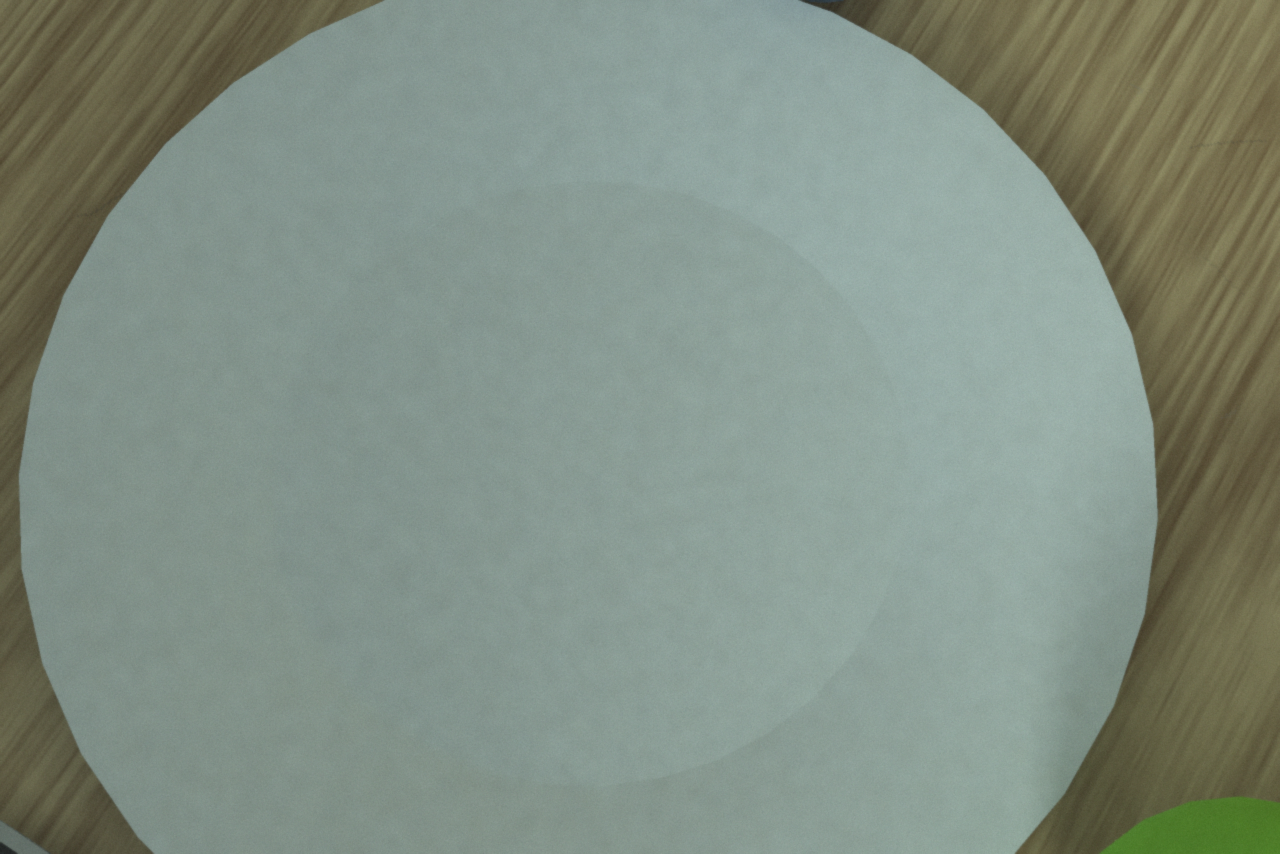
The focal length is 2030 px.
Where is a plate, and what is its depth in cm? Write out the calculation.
Location: (588, 451)
Edge pixels: (26, 427), (1152, 427)
Size in pixels = 1152 − 26 = 1126 px
Real size ≈ 25.9 cm
Distance from the camera = focal length × real size ÷ size in pixels = 2030 × 25.9 ÷ 1126 = 46.7 cm
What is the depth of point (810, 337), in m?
0.487
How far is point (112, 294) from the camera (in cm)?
48.0
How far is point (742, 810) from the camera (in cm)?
44.4
